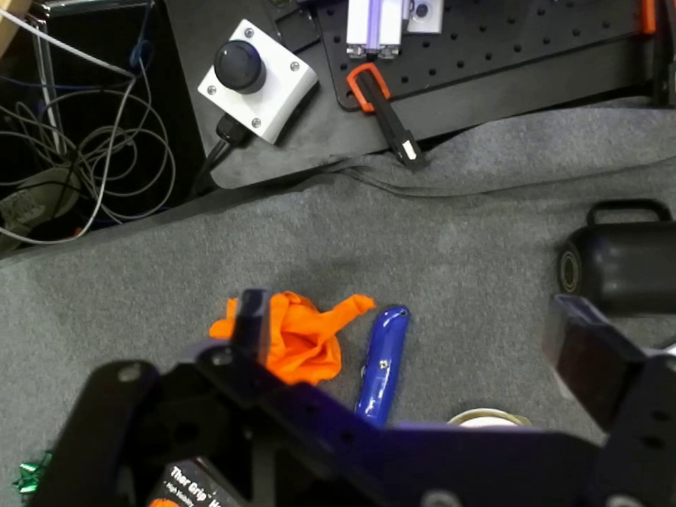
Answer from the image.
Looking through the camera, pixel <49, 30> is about 130 centimetres away.
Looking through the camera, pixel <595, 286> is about 43 centimetres away.
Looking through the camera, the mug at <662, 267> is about 42 centimetres away.
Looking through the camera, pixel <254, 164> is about 52 centimetres away.
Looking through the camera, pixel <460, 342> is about 52 centimetres away.
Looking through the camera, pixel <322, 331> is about 47 centimetres away.
